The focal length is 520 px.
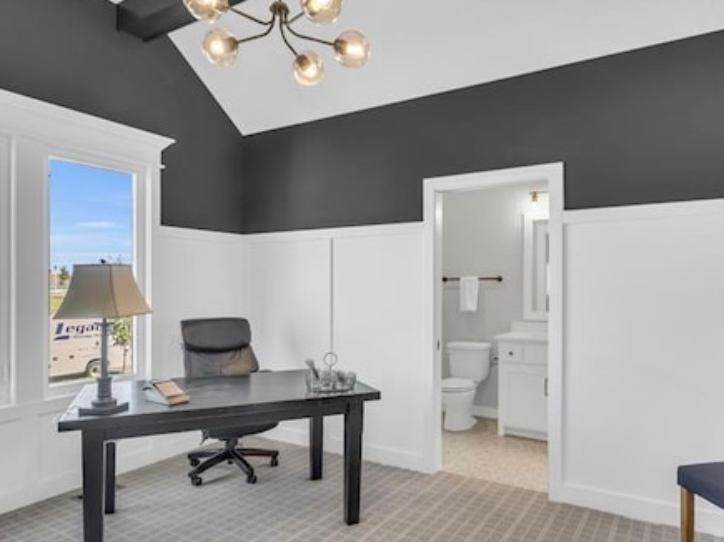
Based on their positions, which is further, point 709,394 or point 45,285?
point 45,285

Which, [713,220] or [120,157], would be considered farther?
[120,157]

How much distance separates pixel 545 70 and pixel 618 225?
1.11 metres

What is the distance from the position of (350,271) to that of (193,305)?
1.35 m

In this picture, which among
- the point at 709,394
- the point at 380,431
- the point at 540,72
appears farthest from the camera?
the point at 380,431

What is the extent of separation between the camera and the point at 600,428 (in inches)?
122

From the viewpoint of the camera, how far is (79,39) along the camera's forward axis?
11.8ft

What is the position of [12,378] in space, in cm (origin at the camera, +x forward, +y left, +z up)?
(321, 211, -65)

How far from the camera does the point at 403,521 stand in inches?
117

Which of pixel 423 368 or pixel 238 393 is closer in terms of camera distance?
pixel 238 393

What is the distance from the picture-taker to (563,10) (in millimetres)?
2996

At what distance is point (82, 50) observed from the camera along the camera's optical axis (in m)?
3.63

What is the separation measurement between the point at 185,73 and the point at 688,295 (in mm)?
3981

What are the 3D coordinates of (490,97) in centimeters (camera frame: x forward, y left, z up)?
(360, -88, 119)

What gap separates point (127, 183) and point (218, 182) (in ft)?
2.89

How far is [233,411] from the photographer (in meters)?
2.65

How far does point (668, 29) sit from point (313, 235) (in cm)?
282

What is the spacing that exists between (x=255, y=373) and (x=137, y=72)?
7.86 ft

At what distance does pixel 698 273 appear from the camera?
282 cm

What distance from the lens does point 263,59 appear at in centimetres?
407

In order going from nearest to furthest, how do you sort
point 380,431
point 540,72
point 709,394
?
point 709,394
point 540,72
point 380,431

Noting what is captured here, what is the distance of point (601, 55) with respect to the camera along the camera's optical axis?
3.14m

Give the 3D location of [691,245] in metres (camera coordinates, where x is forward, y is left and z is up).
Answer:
(2.84, -1.84, 0.14)
